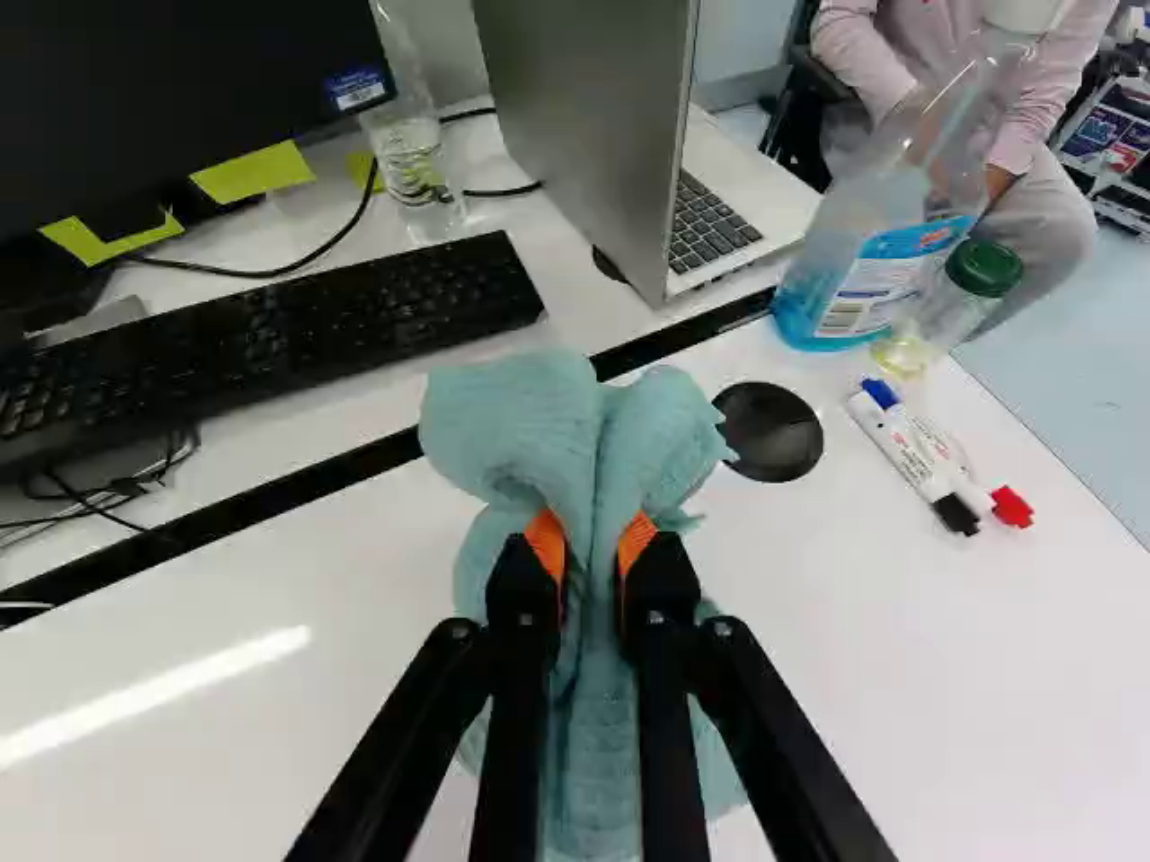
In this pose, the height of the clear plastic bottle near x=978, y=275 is 0.103 m.
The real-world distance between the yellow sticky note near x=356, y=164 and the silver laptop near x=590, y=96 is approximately 0.346 m.
